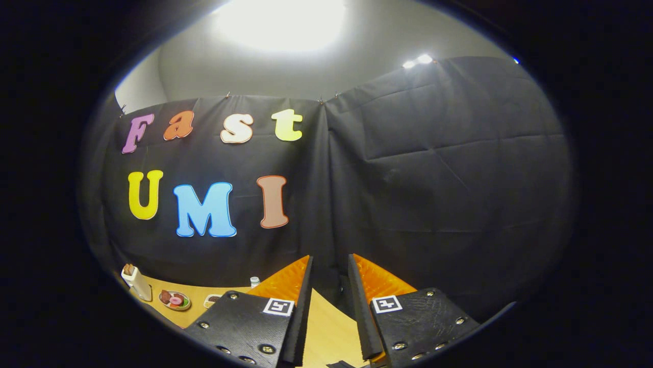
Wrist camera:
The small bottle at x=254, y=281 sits 20.8 in from the camera.
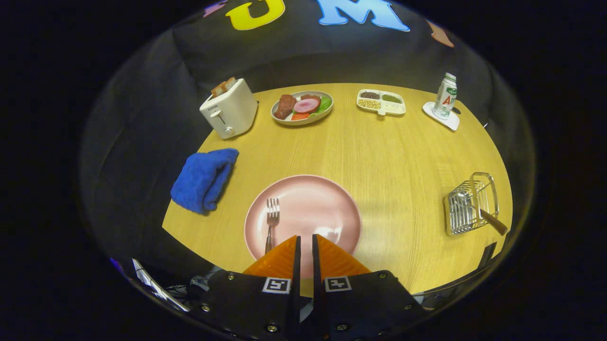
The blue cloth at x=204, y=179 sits 11.5 in from the camera.
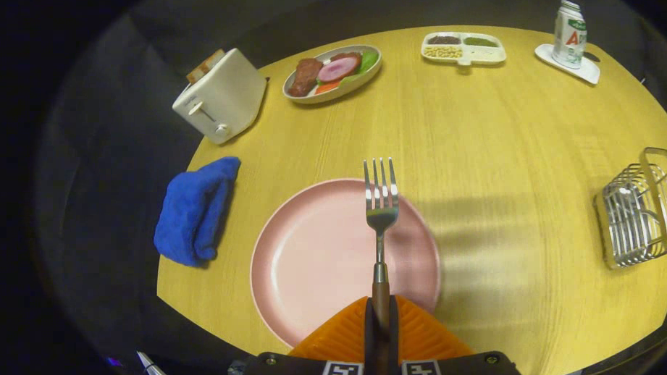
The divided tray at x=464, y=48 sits 13.3 in from the camera.
